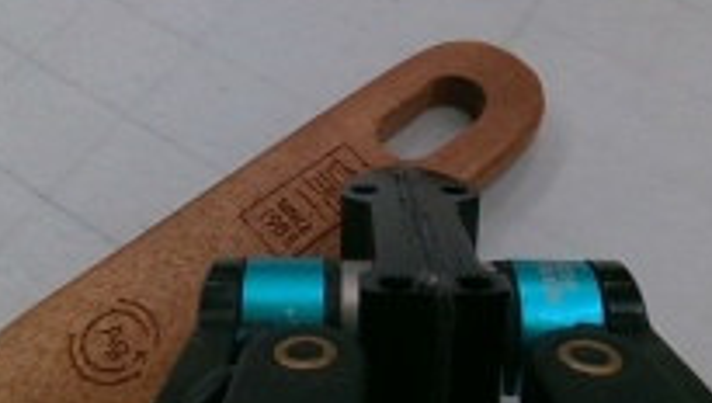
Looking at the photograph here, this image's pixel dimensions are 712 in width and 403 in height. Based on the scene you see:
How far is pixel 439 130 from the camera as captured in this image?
12.9 centimetres

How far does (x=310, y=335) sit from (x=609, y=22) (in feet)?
0.325

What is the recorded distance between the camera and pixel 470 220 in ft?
0.305

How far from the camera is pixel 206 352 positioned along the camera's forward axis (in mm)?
76

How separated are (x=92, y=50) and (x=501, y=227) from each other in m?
0.079

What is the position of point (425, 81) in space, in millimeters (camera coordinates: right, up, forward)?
(12, 20, 128)

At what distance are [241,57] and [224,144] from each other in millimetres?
19

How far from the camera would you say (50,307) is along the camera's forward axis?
0.091m

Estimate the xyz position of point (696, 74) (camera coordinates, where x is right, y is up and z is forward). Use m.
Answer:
(0.061, 0.023, 0.136)

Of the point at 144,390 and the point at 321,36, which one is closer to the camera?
the point at 144,390

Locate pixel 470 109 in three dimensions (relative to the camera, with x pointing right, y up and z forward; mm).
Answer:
(20, 16, 131)

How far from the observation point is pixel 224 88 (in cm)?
13.2

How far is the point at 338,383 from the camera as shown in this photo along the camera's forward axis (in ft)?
0.210

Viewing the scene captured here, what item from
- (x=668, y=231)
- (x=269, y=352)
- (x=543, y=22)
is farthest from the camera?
(x=543, y=22)

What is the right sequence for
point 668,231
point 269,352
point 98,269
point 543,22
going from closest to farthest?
point 269,352 → point 98,269 → point 668,231 → point 543,22

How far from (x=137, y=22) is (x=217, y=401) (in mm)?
91

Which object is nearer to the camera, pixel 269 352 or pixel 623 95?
pixel 269 352

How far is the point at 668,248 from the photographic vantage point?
0.118m

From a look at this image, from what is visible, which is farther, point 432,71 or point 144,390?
point 432,71

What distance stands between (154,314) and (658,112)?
9.2 cm

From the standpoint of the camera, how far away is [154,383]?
86mm

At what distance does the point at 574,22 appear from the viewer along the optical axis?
0.142 meters
